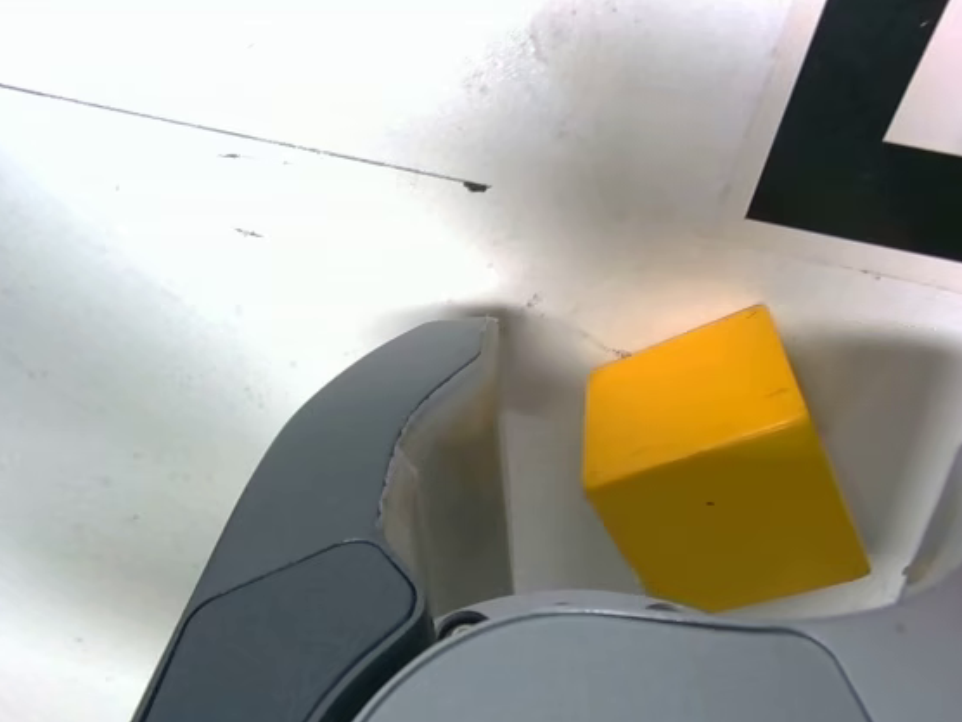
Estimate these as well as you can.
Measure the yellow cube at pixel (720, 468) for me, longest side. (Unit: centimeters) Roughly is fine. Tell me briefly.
It's about 5 centimeters long.
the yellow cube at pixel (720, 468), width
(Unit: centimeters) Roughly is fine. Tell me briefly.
Approximately 4 centimeters.
